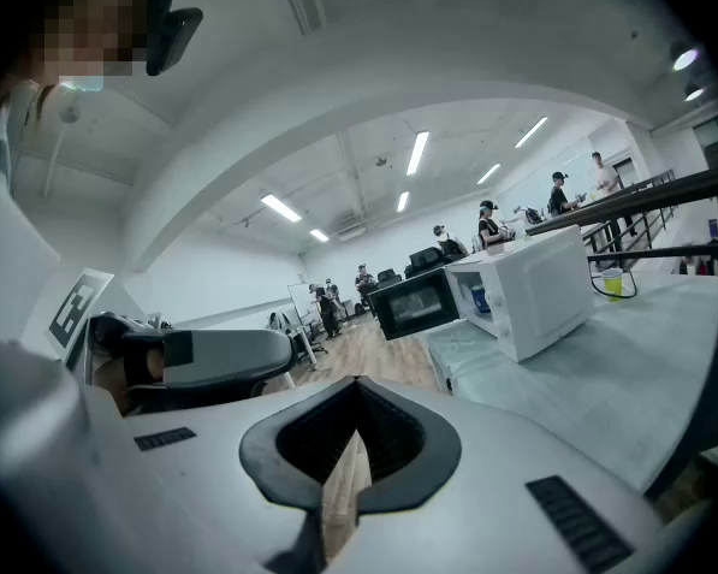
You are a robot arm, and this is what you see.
point (x=357, y=138) distance from viewpoint	2.7 m
est. distance point (x=371, y=373) to point (x=360, y=260)	3.8 m
measured depth of point (x=429, y=382)	1.5 m
distance point (x=191, y=312) to point (x=429, y=382)	3.3 m
point (x=319, y=172) observed depth	3.1 m
